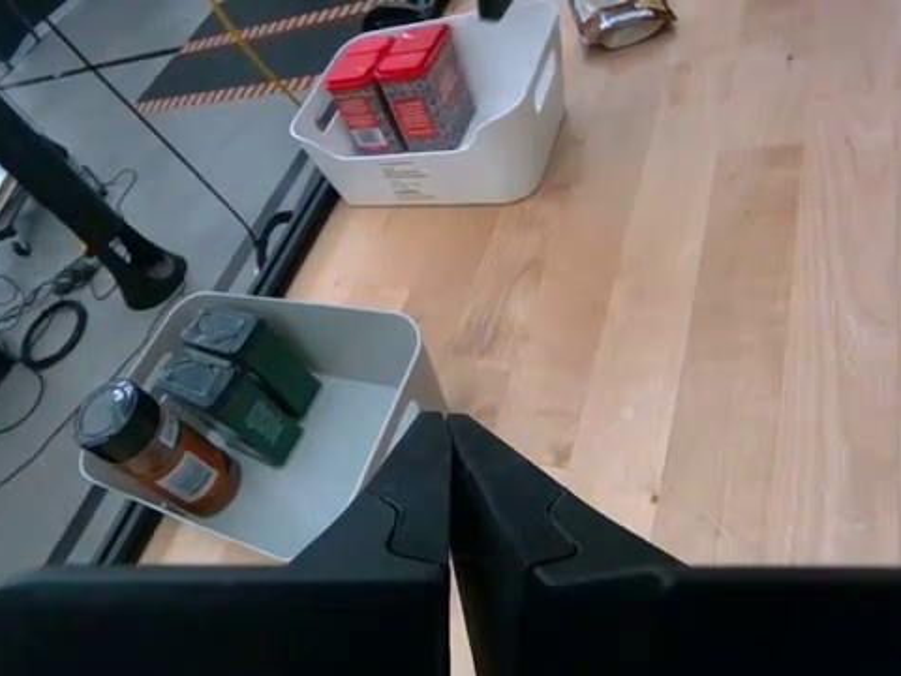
Sliding the red boxy tin at pixel x=419, y=74 over to the jar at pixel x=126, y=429 would move it in the image in this vertical direction: down.
In this photo, the way the red boxy tin at pixel x=419, y=74 must go, left or right, to reach the jar is left.
Left/right direction to push the jar to the white bin at pixel x=485, y=171: right.
Vertical direction of the jar from the white bin at pixel x=485, y=171 in the frame: down
